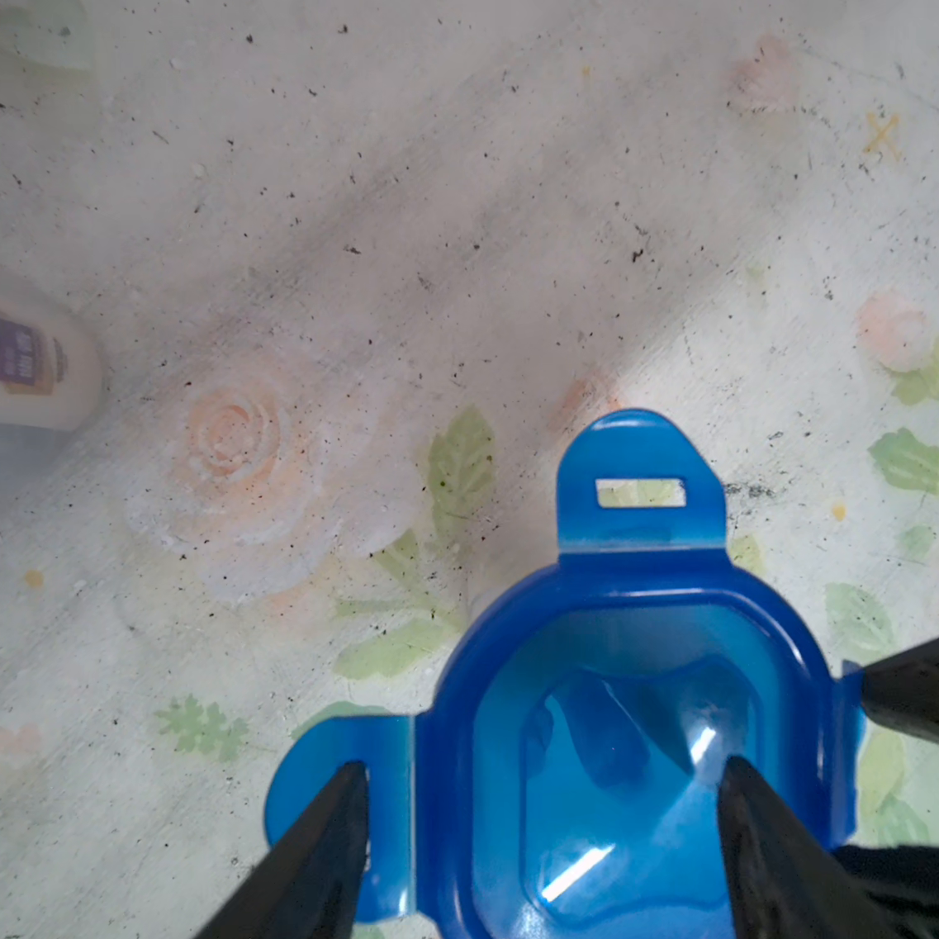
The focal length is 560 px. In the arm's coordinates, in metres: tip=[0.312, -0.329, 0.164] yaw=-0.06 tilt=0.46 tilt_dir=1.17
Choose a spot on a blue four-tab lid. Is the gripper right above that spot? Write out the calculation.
Blue four-tab lid: pixel (633, 754)
Spot straight below the gripper: (548, 779)
Offset right in the picture ≈ 0.017 m
Offset up in the picture ≈ 0.003 m
Picture right, in the arm's axes = (cos(yaw), sin(yaw)) = (cos(-0.06), sin(-0.06)) = (0.998, -0.060)
Picture up, in the arm's axes = (-sin(yaw), cos(yaw)) = (0.060, 0.998)
Move = offset right × picture right + offset up × picture up = 0.017 × (0.998, -0.060) + 0.003 × (0.060, 0.998) = (0.017, 0.002) m
Target = tip + move = (0.312, -0.329) + (0.017, 0.002) = (0.329, -0.327) m
Distance to move = √(0.017² + 0.002²) = 0.017 m
Lined up (within 0.02 m)? 0.017 < 0.02, so yes
